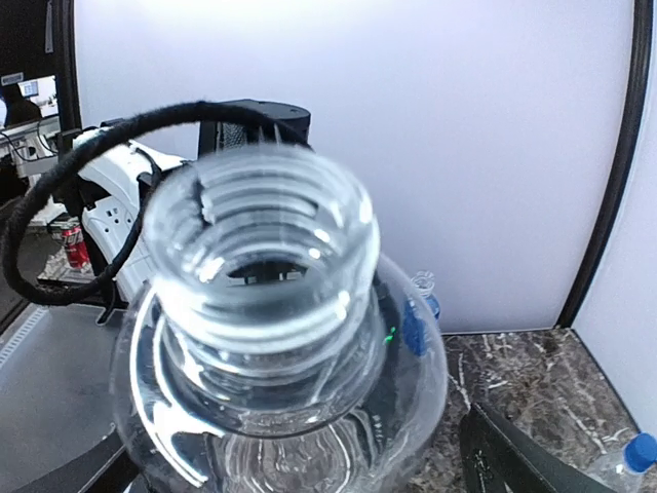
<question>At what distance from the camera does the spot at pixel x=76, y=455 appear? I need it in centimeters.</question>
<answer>35.7 centimeters.</answer>
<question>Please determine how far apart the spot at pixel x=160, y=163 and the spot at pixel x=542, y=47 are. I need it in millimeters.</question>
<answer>581 millimeters.</answer>
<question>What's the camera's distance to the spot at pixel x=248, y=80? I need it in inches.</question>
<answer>18.5 inches.</answer>
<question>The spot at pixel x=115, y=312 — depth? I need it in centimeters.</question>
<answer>64.0 centimeters.</answer>
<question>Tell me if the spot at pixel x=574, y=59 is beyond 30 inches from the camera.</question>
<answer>No.</answer>
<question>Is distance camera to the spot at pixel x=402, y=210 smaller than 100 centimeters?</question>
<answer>Yes.</answer>
